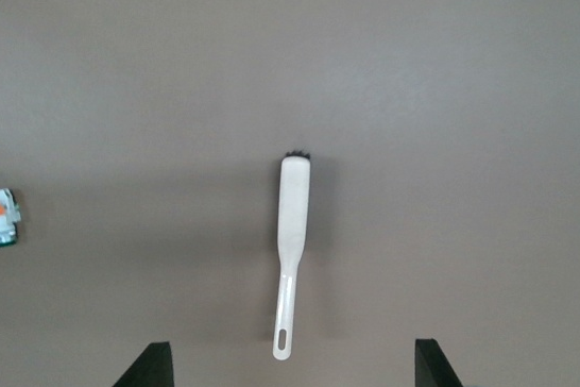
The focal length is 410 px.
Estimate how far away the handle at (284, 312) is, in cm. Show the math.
Actual span ≈ 11.7 cm
Edge pixels: (281, 360), (287, 274)
Span in the image = √((287 − 281)² + (360 − 274)²) = 86 px
Depth = focal length × actual span / span in the image = 410 × 11.7 / 86 = 55.8 cm
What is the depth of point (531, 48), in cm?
56.2
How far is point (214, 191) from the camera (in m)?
0.603
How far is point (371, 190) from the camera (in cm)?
60.0
